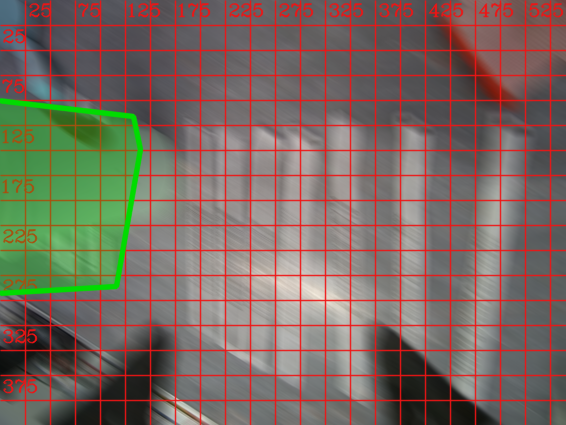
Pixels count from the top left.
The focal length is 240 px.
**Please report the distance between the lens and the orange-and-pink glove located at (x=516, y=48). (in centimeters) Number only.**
15.3

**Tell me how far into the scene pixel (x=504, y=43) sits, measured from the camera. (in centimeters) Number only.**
15.4

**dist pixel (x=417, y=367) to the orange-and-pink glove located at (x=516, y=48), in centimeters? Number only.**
18.9

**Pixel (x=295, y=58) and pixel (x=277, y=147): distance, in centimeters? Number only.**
7.1

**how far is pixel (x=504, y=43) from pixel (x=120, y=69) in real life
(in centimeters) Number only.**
35.9

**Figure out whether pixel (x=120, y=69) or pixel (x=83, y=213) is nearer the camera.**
pixel (x=83, y=213)

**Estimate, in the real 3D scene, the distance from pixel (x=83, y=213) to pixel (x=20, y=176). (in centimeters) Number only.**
4.7

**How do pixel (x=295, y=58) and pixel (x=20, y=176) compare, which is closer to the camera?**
pixel (x=20, y=176)

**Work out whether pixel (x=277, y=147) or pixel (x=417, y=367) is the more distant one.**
pixel (x=277, y=147)

